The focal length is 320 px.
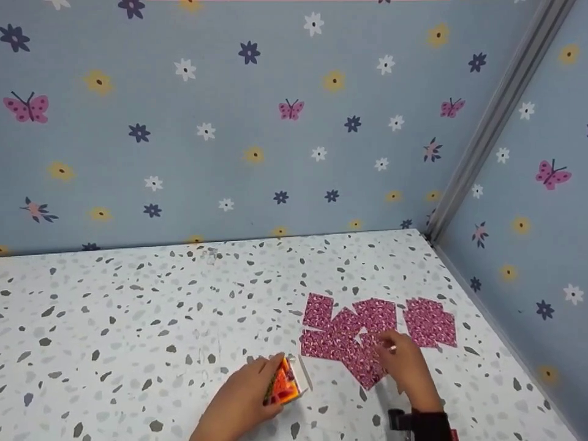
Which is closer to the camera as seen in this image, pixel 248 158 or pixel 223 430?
pixel 223 430

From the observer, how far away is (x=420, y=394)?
0.453 meters

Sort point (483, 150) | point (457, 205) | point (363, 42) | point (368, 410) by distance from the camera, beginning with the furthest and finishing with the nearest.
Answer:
point (457, 205) → point (483, 150) → point (363, 42) → point (368, 410)

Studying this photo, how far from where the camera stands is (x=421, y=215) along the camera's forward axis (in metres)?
0.939

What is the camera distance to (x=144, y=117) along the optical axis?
2.002 feet

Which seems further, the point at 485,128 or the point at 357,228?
the point at 357,228

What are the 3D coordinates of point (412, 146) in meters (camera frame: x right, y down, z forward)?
(0.285, -0.178, 0.783)

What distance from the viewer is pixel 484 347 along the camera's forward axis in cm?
67.6

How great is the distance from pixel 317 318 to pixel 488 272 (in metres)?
0.463

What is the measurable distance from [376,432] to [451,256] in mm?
576

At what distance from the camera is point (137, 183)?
0.684 m

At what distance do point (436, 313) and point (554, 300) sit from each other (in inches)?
8.83

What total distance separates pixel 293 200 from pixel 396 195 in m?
0.281

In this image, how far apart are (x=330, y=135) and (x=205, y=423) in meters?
0.575

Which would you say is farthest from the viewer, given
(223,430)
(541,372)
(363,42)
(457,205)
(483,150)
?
(457,205)

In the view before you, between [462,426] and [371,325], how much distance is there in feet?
0.737

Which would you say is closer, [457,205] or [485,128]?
[485,128]

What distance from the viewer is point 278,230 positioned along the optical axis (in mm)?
847

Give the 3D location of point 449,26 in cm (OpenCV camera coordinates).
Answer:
(29.6, -36.9, 62.1)

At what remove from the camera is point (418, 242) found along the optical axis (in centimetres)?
91.5

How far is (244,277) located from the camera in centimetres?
74.3

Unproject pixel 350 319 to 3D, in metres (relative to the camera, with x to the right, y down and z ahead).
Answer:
(0.122, 0.212, 0.690)

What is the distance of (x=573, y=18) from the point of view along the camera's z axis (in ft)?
1.939
